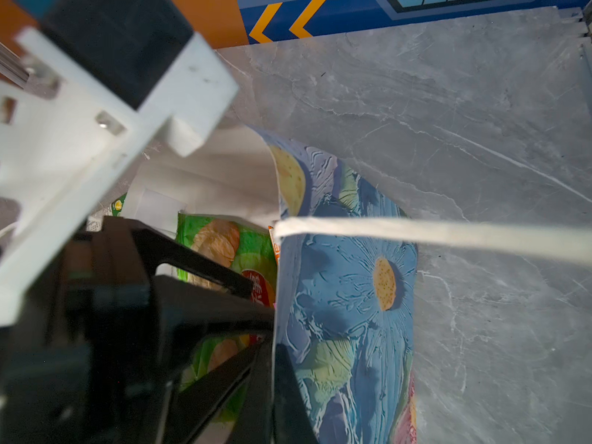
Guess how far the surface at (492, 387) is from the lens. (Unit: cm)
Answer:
31.1 centimetres
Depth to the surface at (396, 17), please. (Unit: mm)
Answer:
461 millimetres
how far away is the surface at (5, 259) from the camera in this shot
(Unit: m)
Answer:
0.055 metres
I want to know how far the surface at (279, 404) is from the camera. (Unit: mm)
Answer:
68 millimetres
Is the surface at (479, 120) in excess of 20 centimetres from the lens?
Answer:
Yes
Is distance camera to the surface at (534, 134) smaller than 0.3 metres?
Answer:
No
